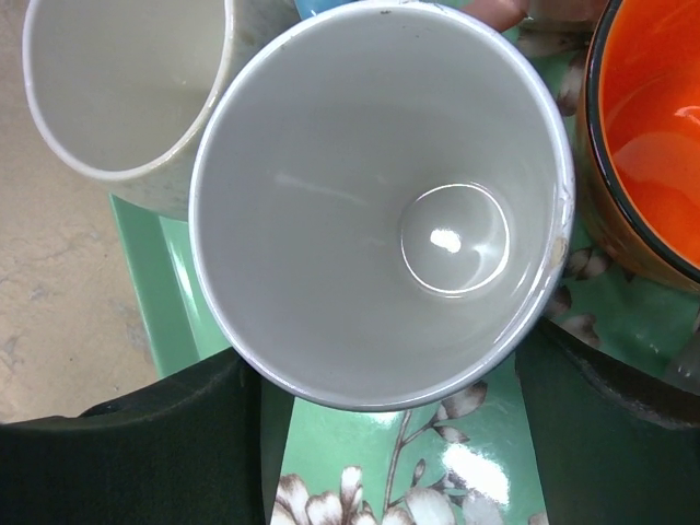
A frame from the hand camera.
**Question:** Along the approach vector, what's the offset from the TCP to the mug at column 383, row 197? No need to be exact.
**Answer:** 3 centimeters

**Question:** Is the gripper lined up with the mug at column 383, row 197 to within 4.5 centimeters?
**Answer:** yes

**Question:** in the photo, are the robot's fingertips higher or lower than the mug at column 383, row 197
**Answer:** lower

